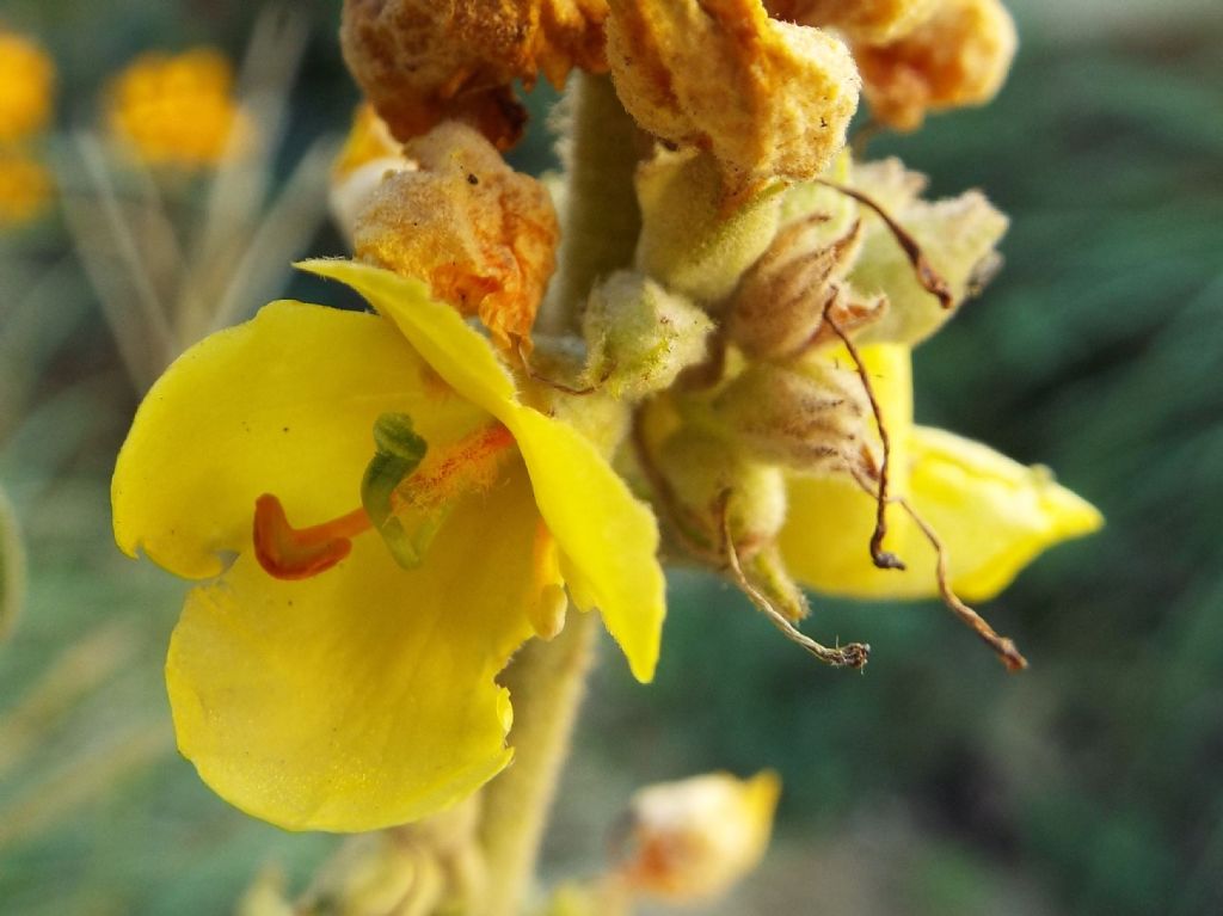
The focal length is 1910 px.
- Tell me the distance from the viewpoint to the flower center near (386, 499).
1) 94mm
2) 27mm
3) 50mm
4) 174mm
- 1
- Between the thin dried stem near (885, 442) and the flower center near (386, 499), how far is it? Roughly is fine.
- 25mm
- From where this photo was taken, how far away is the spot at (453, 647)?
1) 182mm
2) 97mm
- 2
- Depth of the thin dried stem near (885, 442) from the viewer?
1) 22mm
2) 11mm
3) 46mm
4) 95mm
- 4
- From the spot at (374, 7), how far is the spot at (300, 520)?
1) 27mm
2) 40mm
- 1
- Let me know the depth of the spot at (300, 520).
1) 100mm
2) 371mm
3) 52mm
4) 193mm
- 1
